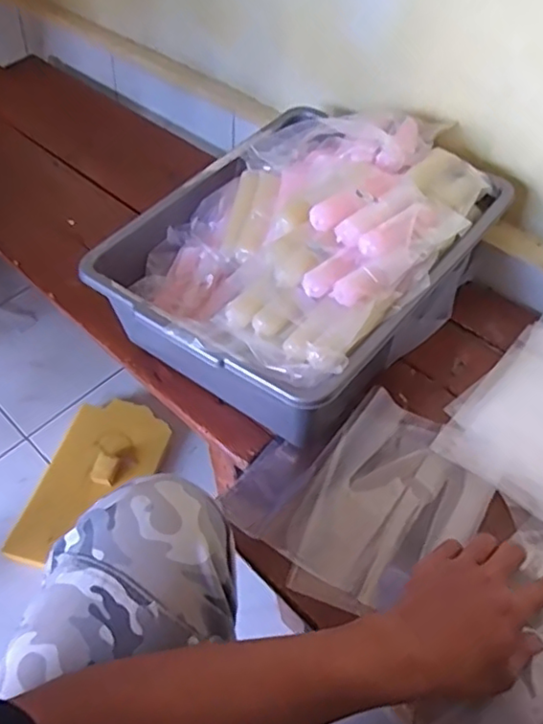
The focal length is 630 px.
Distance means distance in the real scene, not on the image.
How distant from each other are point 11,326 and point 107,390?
26.5cm

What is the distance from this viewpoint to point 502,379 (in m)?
0.664

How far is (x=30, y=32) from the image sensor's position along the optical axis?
4.105ft

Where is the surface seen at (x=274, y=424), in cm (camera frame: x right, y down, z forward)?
(0.3, 6.4, 64.3)

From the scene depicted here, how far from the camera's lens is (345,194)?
0.609 metres

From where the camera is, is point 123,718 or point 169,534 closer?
point 123,718

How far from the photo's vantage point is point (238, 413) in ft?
2.181

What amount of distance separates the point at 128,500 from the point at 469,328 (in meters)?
0.432

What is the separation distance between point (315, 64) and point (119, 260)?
19.09 inches

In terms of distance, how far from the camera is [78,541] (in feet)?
1.588

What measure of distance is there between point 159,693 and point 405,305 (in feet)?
1.233

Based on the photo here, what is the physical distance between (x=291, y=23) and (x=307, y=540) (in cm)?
71.8

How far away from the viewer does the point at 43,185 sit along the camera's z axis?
1012 mm

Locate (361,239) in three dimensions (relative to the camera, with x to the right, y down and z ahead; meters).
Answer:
(0.084, -0.114, 0.590)

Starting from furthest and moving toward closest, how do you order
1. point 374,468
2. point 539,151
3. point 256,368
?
1. point 539,151
2. point 374,468
3. point 256,368

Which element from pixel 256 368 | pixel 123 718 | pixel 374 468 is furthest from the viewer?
pixel 374 468

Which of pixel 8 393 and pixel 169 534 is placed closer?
pixel 169 534

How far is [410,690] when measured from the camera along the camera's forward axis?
415 mm

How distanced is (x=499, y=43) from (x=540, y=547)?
0.500m

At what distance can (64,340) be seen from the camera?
1.122m

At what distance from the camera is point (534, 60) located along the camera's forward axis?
64.0 centimetres

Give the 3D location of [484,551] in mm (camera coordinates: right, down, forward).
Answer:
(169, 151, 501)

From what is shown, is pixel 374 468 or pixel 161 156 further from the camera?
pixel 161 156
